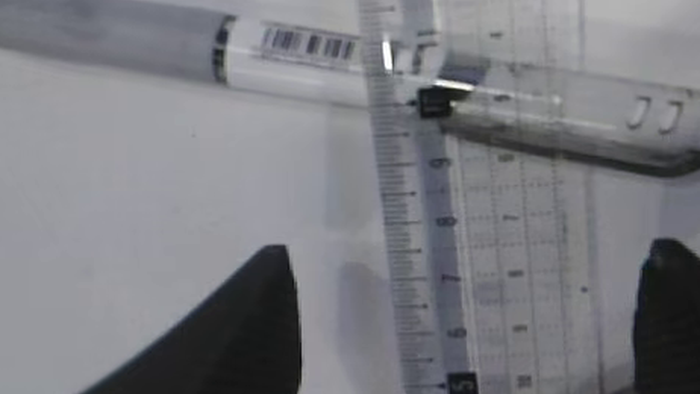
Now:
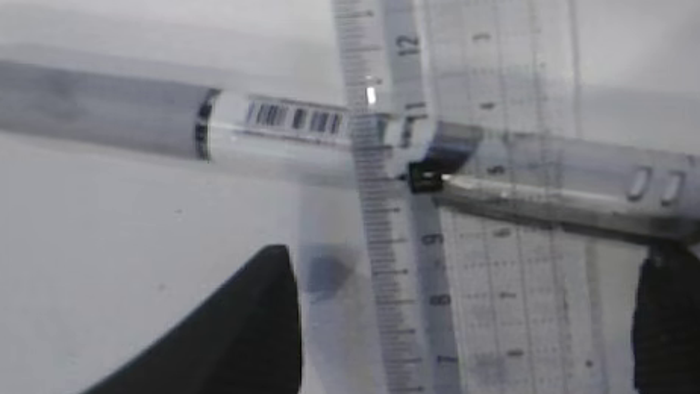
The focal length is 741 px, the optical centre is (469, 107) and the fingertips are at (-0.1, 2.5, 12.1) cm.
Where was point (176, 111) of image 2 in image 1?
[194, 36]
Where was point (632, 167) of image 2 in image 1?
[632, 97]
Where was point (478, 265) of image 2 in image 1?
[482, 188]
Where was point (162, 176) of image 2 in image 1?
[178, 101]
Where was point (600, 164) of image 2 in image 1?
[602, 94]
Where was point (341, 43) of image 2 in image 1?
out of view
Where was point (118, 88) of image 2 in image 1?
[137, 13]
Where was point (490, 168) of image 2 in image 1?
[496, 96]
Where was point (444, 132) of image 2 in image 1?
[454, 60]
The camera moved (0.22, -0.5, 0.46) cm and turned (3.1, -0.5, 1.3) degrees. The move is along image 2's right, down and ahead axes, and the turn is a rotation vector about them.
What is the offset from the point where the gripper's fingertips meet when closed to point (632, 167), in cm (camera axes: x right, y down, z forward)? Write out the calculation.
In image 1: (632, 97)
Lens distortion: small
With the camera's turn undone = (632, 97) rotated by (-3.1, 0.5, -1.3) degrees = (639, 133)
Disparity in y = 133 - 167 = -34 px
Pixels from centre = 133 - 107 = 26 px
Depth = (focal length · move down - pixels from centre · move ahead) / disparity = (741 · (-0.5) - 26 · 0.46) / (-34) = (-370.5 - 11.96) / (-34) = -382.46 / (-34) = 11.2 cm
Right of the camera = (x - centre x) · depth / focal length = (632 - 469) · 11.2 / 741 = 2.5 cm
Down from the camera = (y - centre y) · depth / focal length = (167 - 107) · 11.2 / 741 = 0.9 cm
From the fingertips = (right, down, depth) - fingertips = (2.5, 0.9, 11.2) - (-0.1, 2.5, 12.1) = (2.6, -1.6, -0.9) cm
Between the fingers? no
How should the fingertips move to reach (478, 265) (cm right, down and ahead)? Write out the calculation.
In image 1: (482, 188)
Lens distortion: small
With the camera's turn undone = (482, 188) rotated by (-3.1, 0.5, -1.3) degrees = (491, 228)
Disparity in y = 228 - 265 = -37 px
Pixels from centre = 228 - 107 = 121 px
Depth = (focal length · move down - pixels from centre · move ahead) / disparity = (741 · (-0.5) - 121 · 0.46) / (-37) = (-370.5 - 55.66) / (-37) = -426.16 / (-37) = 11.5 cm
Right of the camera = (x - centre x) · depth / focal length = (478 - 469) · 11.5 / 741 = 0.1 cm
Down from the camera = (y - centre y) · depth / focal length = (265 - 107) · 11.5 / 741 = 2.5 cm
From the fingertips = (right, down, depth) - fingertips = (0.1, 2.5, 11.5) - (-0.1, 2.5, 12.1) = (0.2, 0.0, -0.6) cm
Between the fingers? yes
